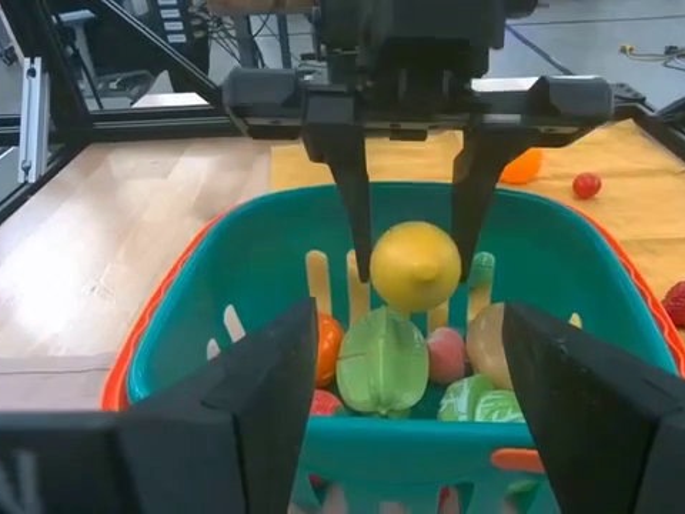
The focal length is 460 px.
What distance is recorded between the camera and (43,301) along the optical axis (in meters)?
0.372

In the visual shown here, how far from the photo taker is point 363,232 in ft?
0.777

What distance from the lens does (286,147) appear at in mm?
567

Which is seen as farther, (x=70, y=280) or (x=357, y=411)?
(x=70, y=280)

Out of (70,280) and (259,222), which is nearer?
(259,222)

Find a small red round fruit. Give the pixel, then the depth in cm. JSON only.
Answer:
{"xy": [587, 184], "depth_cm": 43.3}

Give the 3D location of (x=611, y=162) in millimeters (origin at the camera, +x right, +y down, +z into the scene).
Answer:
(293, -103, 491)

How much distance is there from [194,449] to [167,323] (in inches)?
7.18

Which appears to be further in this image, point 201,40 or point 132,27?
point 201,40

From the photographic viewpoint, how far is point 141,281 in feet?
1.260

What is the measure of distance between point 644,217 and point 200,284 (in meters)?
0.383

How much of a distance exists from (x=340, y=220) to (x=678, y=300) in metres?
0.236

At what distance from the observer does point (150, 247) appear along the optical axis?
0.423 meters

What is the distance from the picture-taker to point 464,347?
0.268m

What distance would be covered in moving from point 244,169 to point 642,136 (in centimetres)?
47.0

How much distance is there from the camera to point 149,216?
46.5 cm

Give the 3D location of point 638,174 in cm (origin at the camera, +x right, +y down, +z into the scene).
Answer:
(30.7, -8.5, 46.6)

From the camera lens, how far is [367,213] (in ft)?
0.772
